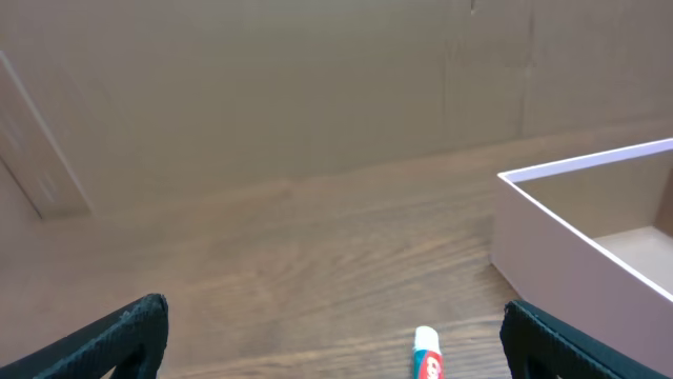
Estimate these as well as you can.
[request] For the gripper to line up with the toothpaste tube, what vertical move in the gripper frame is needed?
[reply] Looks like 14.8cm down.
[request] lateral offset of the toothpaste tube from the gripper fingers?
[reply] Best guess: 6.8cm to the right.
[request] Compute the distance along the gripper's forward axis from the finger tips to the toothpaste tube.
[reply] Close to 10.8cm.
